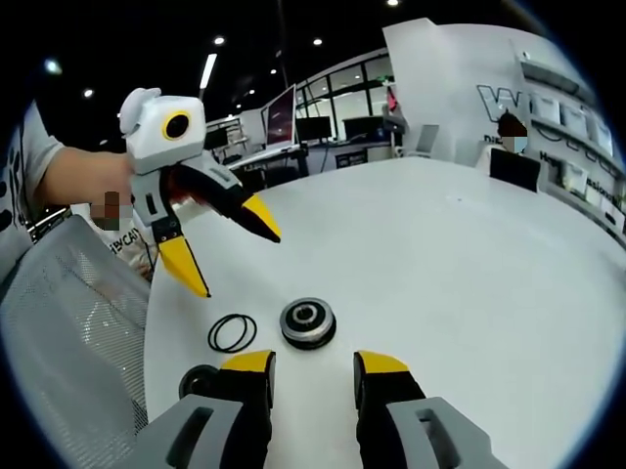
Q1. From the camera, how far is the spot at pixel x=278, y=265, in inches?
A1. 9.8

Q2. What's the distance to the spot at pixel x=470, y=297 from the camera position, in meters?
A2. 0.156

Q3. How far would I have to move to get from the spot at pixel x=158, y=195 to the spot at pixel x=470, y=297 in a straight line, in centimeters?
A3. 29.6

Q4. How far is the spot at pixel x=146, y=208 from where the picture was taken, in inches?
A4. 4.8

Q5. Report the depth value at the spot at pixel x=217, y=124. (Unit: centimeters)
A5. 377.4

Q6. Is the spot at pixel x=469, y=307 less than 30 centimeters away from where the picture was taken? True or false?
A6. true

